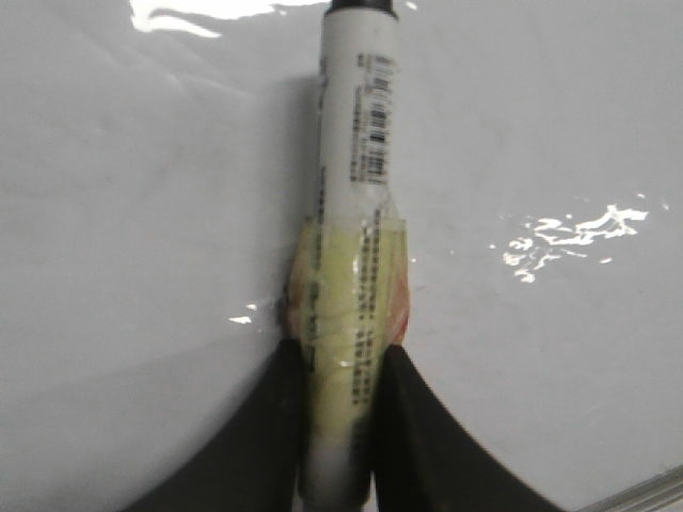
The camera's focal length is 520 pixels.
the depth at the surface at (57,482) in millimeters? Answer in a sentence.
The distance from the camera to the surface at (57,482) comes out to 111 mm.
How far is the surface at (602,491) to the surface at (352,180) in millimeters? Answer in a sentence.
The straight-line distance between the surface at (602,491) and the surface at (352,180) is 125 mm.
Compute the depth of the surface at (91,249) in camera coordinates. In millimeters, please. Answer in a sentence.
The surface at (91,249) is at a depth of 112 mm.
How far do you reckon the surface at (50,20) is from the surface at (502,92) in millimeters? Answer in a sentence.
distance from the surface at (50,20) to the surface at (502,92) is roughly 107 mm
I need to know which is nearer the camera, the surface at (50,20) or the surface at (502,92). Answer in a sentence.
Between the surface at (50,20) and the surface at (502,92), the lens is nearest to the surface at (50,20).
